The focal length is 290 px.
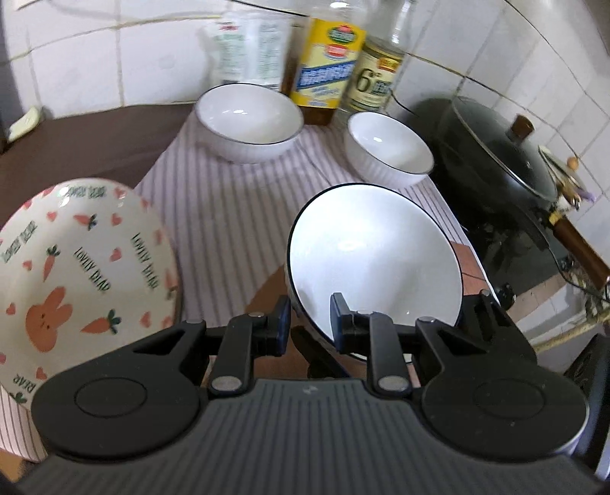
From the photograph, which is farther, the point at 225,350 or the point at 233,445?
the point at 225,350

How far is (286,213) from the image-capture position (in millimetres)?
287

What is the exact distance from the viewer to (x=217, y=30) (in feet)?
0.893

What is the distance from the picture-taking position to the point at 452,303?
16.4 cm

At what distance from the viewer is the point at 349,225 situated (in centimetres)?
19.0

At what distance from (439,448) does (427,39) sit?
1.694 feet

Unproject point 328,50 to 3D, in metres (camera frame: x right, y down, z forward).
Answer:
(0.026, -0.225, 0.295)

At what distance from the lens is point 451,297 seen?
166mm

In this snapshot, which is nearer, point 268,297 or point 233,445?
point 233,445

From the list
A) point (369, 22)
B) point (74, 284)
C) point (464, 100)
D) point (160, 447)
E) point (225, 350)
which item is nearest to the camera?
point (160, 447)

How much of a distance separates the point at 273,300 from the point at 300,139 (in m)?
0.224

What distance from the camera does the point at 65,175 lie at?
0.237 metres

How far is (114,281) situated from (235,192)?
0.487ft

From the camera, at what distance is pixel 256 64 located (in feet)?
1.041

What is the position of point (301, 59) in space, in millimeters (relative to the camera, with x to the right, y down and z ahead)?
(-5, -219, 309)

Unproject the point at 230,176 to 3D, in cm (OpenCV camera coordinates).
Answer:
(-8.1, -6.5, 29.6)

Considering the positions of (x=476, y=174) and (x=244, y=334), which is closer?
(x=244, y=334)

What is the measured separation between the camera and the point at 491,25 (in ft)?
1.071

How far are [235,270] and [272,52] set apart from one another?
0.283m

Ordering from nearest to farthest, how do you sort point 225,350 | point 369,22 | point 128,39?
point 225,350
point 128,39
point 369,22

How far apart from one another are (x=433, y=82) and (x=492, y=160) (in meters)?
0.224

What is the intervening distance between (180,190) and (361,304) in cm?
20.5

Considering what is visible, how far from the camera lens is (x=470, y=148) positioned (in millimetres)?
342
